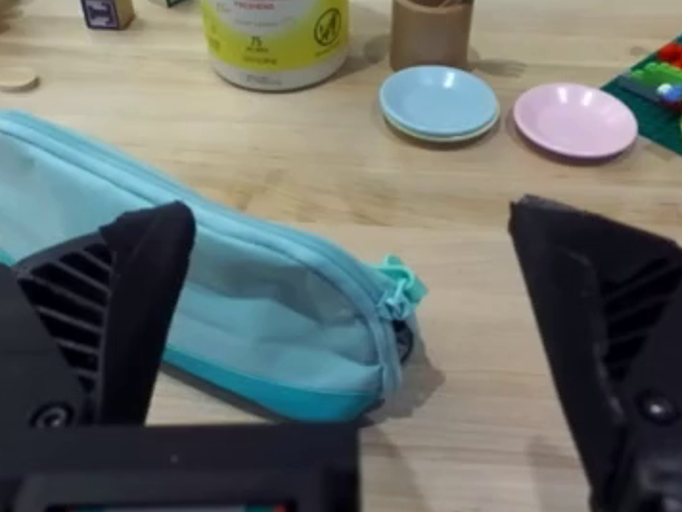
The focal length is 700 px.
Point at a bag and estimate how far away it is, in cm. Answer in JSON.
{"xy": [294, 326], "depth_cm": 28.4}
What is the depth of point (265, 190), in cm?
42.5
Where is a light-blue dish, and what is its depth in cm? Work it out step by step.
Location: (439, 98)
Endpoints: (380, 101), (497, 101)
Size in the image = 497 − 380 = 117 px
Actual size ≈ 7.8 cm
Depth = focal length × actual size / size in the image = 700 × 7.8 / 117 = 46.7 cm
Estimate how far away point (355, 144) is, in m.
0.46
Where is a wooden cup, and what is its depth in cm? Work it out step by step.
Location: (430, 29)
Endpoints: (391, 23), (470, 23)
Size in the image = 470 − 391 = 79 px
Actual size ≈ 5.5 cm
Depth = focal length × actual size / size in the image = 700 × 5.5 / 79 = 48.7 cm
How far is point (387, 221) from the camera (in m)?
0.41
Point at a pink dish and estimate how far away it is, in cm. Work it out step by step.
Location: (571, 117)
Endpoints: (513, 112), (637, 129)
Size in the image = √((637 − 513)² + (129 − 112)²) = 125 px
Actual size ≈ 7.9 cm
Depth = focal length × actual size / size in the image = 700 × 7.9 / 125 = 44.2 cm
